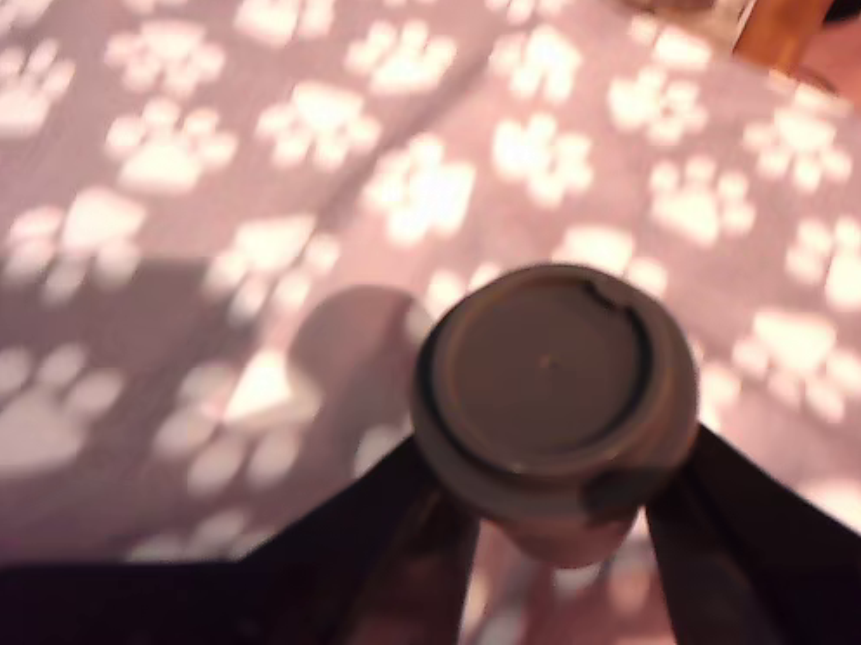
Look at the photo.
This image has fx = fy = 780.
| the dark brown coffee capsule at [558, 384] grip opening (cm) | 3.1 |
